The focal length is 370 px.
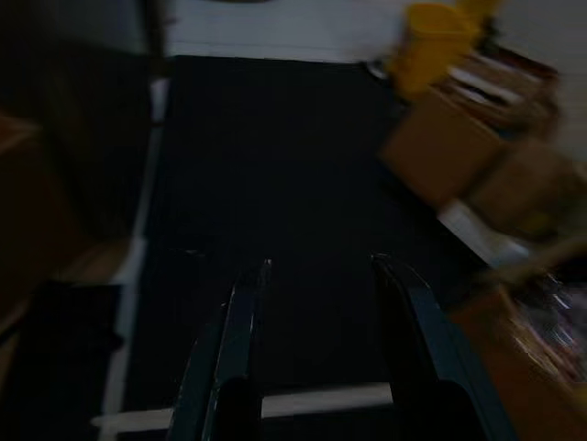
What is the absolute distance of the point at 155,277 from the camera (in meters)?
0.861

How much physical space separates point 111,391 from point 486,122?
3.306ft

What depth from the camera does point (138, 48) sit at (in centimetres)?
94.8

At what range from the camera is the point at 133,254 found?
35.07 inches

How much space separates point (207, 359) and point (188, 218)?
0.930 metres

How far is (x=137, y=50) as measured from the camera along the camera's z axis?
0.937 m

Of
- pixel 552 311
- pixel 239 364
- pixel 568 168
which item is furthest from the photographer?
pixel 568 168

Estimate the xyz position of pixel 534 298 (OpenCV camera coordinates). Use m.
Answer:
(0.401, 0.136, 0.616)

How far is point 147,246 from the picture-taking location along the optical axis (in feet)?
2.974

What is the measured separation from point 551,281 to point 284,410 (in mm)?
539

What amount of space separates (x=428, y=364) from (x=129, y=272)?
0.897 metres

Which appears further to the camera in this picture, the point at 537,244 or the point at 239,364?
the point at 537,244

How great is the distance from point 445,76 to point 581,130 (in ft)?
1.175

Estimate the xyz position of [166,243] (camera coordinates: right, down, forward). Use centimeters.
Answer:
(-31.5, 6.6, 91.7)

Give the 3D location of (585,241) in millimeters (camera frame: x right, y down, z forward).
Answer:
(544, 46, 689)

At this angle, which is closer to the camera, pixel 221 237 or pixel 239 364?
pixel 239 364

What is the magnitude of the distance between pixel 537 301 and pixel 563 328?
5.1 centimetres

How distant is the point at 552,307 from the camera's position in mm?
604

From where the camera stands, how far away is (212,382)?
0.067 m

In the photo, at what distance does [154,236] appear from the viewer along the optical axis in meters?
0.923

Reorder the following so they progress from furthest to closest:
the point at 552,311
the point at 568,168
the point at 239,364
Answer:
the point at 568,168
the point at 552,311
the point at 239,364

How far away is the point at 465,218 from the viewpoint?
946mm
